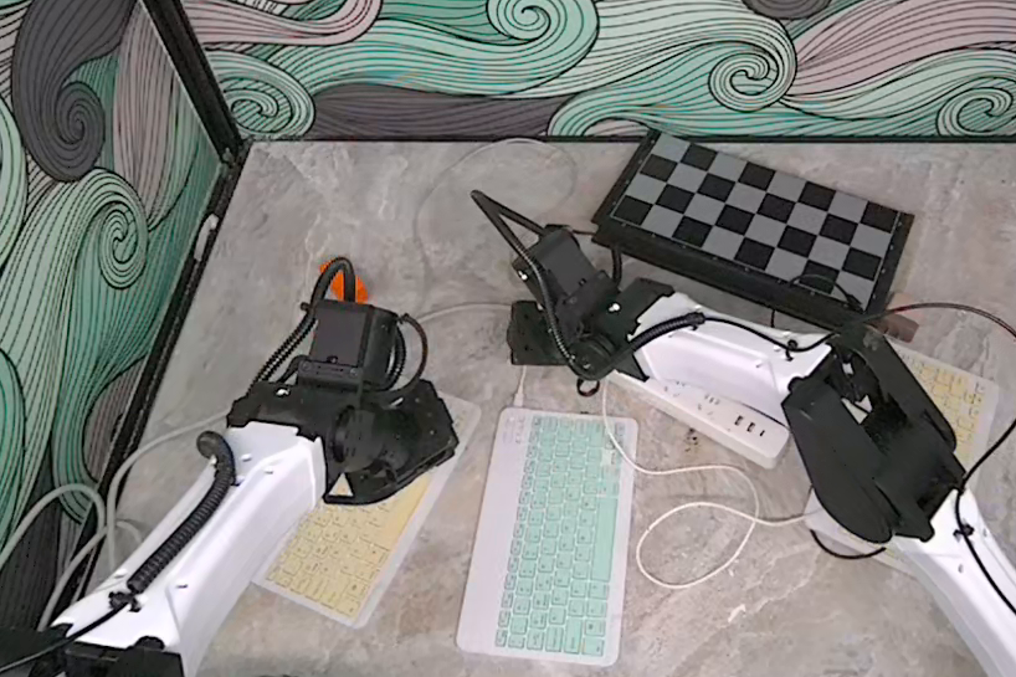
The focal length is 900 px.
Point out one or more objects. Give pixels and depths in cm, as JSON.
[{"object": "green white keyboard", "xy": [548, 580], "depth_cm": 85.5}, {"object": "black white chessboard", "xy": [678, 201], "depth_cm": 112.1}]
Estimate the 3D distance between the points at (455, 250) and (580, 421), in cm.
29.1
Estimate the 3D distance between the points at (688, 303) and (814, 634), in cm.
34.3
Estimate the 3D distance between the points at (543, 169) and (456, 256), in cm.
17.9
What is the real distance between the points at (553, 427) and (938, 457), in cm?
44.4
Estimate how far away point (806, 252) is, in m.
1.067
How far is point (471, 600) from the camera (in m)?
0.847
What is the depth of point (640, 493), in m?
0.918
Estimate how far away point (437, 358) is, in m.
1.026
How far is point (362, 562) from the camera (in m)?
0.870
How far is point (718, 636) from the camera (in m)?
0.832
